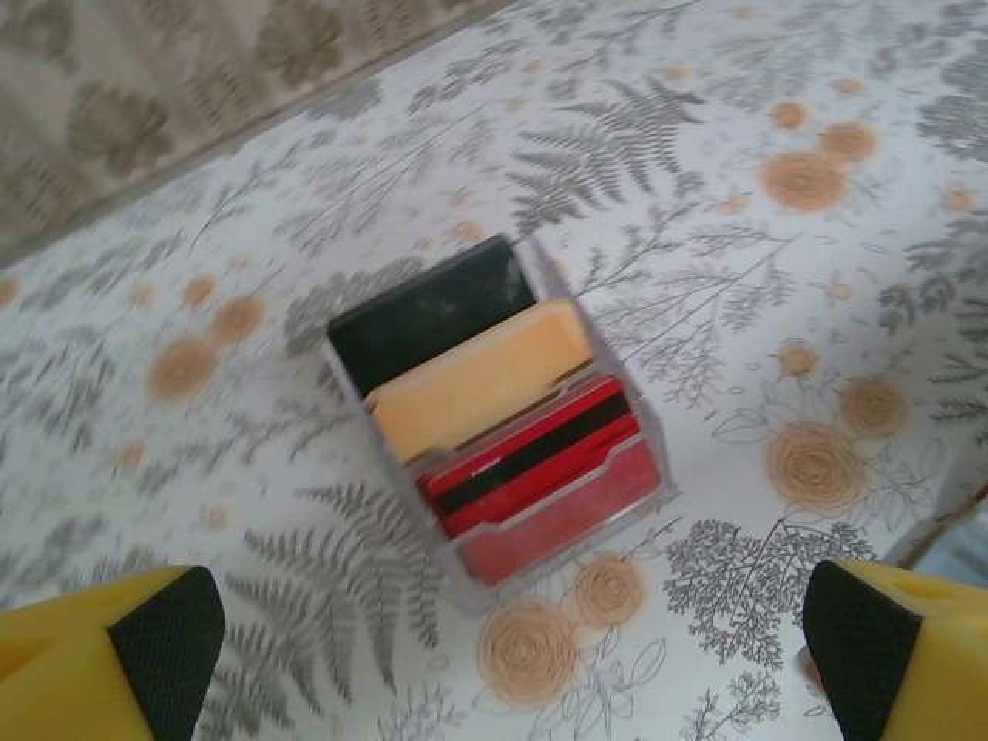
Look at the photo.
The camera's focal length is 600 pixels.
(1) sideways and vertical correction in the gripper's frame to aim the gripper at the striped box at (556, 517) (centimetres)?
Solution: 2.0 centimetres right / 8.4 centimetres down
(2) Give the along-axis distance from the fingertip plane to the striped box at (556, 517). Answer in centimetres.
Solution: 11.9 centimetres
